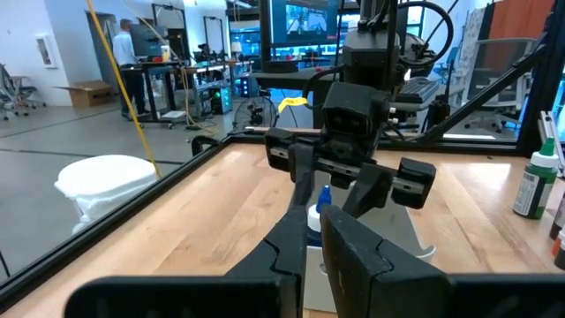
Q: Work out whether point (478, 47) or point (551, 265) is the more distant one. Tell me briefly.
A: Looking at point (478, 47) and point (551, 265), the one further back is point (478, 47).
Q: Work out whether point (214, 225) or point (46, 34) is the more distant one. Tell me briefly.
A: Looking at point (214, 225) and point (46, 34), the one further back is point (46, 34).
Q: Work out whether point (531, 133) or point (197, 292) is the more distant one. Tell me briefly.
A: Looking at point (531, 133) and point (197, 292), the one further back is point (531, 133).
Q: How far does the camera sit from point (414, 111) (millimetres)? No need to be exact. Tell me briefly.
A: Along the camera's viewing axis, point (414, 111) is 910 millimetres out.
Q: Distance, point (197, 292) to point (551, 265) (millimetres)? No need to be exact. Tell me briefly.
A: The actual distance between point (197, 292) and point (551, 265) is close to 447 millimetres.
